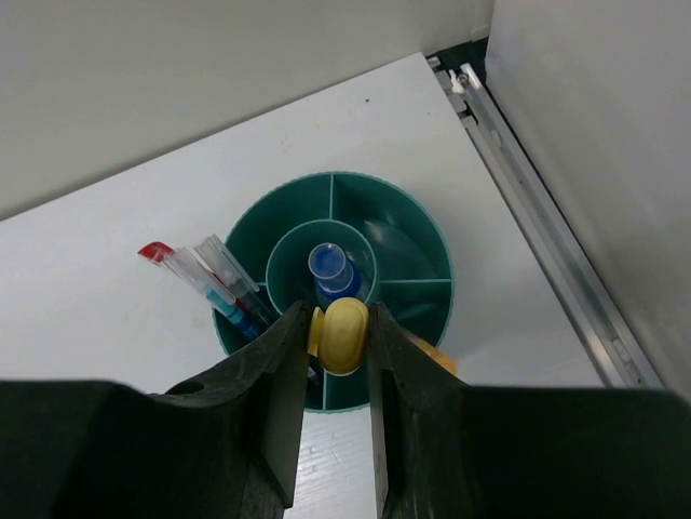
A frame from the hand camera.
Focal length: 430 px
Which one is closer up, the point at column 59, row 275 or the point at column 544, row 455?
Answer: the point at column 544, row 455
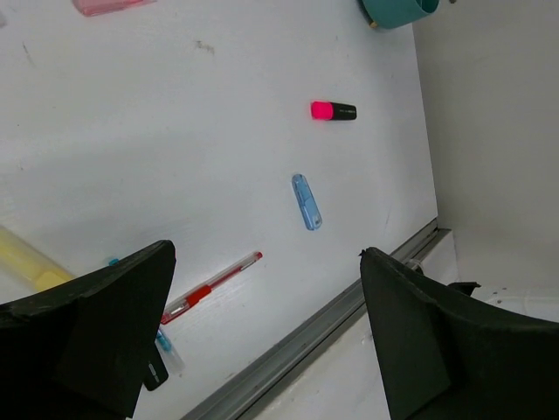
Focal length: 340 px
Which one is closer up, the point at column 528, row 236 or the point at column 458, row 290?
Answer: the point at column 458, row 290
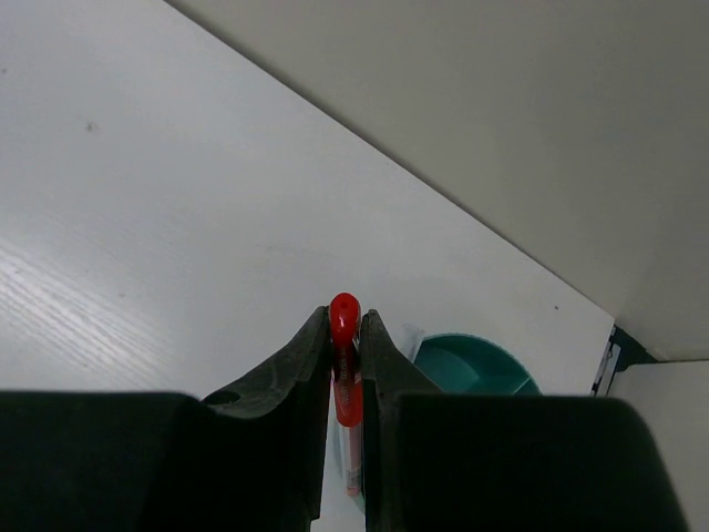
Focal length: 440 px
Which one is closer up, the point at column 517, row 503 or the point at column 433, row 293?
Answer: the point at column 517, row 503
